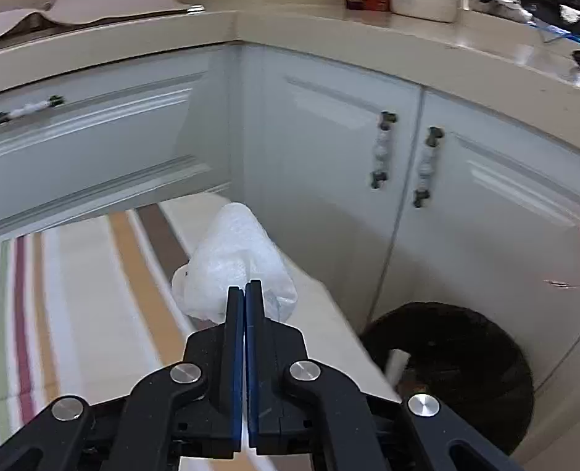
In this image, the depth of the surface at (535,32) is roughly 664 mm.
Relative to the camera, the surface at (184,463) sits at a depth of 189 mm.
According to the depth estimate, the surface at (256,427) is 70 mm from the camera.
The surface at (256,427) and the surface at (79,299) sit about 274 mm from each other.
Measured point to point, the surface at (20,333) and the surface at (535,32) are 1067 mm apart.
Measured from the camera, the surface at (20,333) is 243 mm away.
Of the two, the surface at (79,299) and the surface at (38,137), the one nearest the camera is the surface at (79,299).
